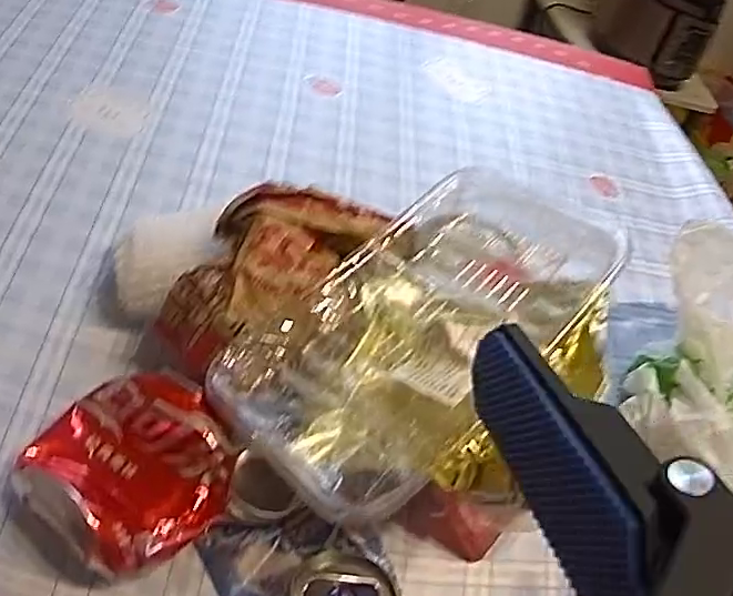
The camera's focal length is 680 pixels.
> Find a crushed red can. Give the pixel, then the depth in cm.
column 131, row 462, 32.0 centimetres
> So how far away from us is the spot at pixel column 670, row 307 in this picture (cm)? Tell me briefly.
Roughly 52.5 centimetres from the viewpoint.
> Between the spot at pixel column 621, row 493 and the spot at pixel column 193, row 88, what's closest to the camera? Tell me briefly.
the spot at pixel column 621, row 493
